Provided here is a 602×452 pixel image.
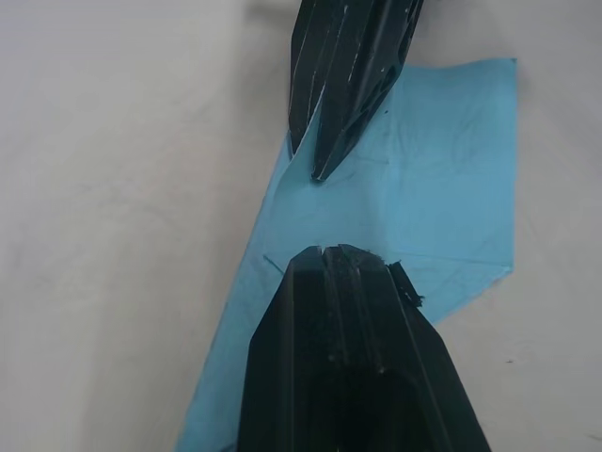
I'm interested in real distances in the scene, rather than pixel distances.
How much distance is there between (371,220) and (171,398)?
7.1cm

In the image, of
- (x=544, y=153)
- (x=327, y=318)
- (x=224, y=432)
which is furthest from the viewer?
(x=544, y=153)

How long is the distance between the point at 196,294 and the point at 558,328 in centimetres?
9.4

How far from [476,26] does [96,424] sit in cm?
17.9

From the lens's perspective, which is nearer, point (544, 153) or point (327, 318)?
point (327, 318)

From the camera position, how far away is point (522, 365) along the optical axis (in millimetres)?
85

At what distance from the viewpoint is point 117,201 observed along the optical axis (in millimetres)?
130

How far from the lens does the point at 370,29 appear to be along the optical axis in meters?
0.10

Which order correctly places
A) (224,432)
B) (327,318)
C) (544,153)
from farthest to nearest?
(544,153) → (224,432) → (327,318)

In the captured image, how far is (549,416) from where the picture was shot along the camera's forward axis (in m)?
0.08

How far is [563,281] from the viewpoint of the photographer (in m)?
0.09

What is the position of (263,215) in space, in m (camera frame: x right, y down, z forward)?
(-0.011, -0.003, 0.113)

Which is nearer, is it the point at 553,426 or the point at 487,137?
the point at 553,426

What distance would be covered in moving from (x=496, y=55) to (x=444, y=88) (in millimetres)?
26

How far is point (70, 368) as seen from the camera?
0.10 m

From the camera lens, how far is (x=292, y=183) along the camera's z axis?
0.11 meters

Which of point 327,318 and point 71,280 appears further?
point 71,280

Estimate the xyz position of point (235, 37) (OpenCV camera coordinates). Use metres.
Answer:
(-0.028, -0.081, 0.158)

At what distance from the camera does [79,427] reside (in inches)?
3.79

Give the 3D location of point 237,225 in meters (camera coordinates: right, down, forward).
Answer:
(-0.020, 0.000, 0.114)

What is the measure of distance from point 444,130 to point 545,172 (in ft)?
0.10

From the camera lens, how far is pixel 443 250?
0.10 meters

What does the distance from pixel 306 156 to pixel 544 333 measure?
78mm
